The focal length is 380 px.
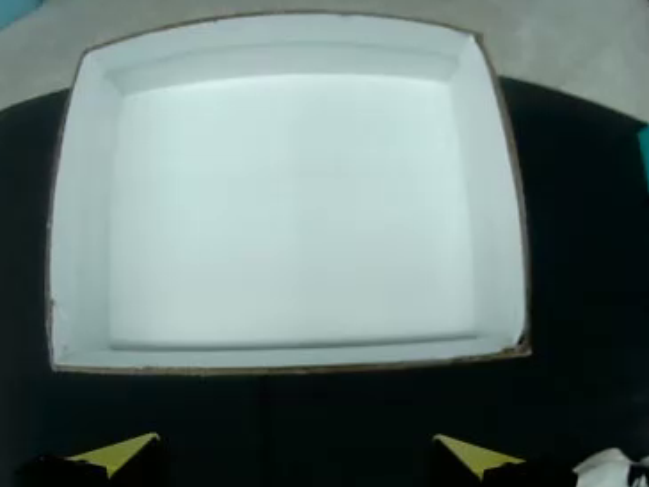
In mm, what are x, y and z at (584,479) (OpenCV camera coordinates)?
(348, 283, 328)

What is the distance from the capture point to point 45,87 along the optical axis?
1.213 ft

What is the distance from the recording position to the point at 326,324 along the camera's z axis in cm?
34.1

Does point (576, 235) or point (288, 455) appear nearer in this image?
point (288, 455)

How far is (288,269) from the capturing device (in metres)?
0.347

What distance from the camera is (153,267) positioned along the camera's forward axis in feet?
1.113

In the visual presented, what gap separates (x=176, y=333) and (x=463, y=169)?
1.092 ft

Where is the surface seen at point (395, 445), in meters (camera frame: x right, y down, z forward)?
(0.074, 0.197, 0.329)

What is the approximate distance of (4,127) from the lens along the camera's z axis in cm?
35.8

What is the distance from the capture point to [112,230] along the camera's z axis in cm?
34.3

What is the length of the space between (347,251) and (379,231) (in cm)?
3.7

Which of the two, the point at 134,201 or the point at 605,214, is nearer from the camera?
the point at 134,201

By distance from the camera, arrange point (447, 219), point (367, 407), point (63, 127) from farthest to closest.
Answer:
point (447, 219), point (367, 407), point (63, 127)

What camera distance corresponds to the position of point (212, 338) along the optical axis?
1.090ft

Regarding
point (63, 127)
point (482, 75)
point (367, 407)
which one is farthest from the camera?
point (367, 407)

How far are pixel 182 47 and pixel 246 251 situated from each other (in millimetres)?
212

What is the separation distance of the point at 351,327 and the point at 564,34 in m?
0.555

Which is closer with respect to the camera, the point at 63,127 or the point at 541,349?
the point at 63,127

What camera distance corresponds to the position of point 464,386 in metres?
0.342

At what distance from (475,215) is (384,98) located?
15.4 cm

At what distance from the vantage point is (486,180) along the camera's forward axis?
1.064 feet

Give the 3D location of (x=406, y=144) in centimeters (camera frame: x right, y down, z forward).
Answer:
(8.4, -10.3, 37.4)

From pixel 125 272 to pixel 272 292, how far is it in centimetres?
15.2
